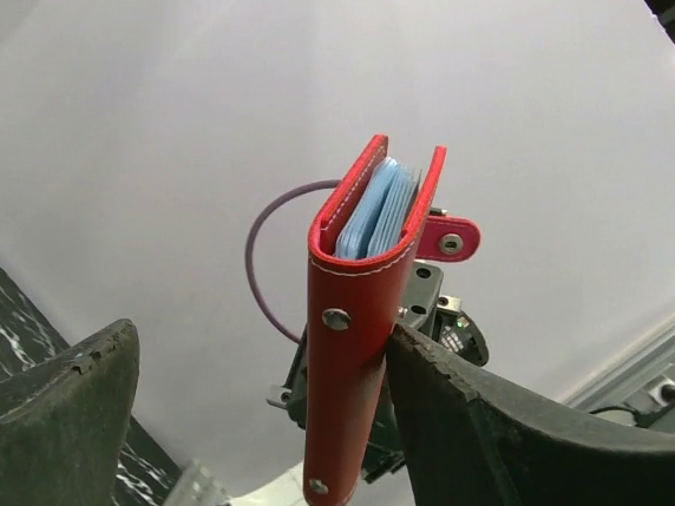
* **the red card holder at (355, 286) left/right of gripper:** right
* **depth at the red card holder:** 11.2 cm
